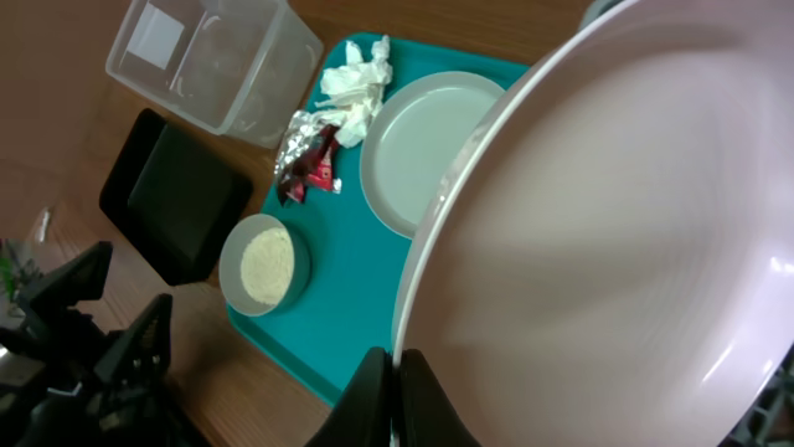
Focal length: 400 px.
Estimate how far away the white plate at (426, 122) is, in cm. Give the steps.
Physical span ≈ 17.6 cm
Opposite edges: (372, 210), (460, 72)
Span in the image = √((460 - 372)² + (210 - 72)²) = 164 px
Distance from the camera = focal length · physical span / span in the image = 400 · 17.6 / 164 = 42.9 cm
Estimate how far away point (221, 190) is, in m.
0.59
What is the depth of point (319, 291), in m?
0.49
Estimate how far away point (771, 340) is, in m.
0.16
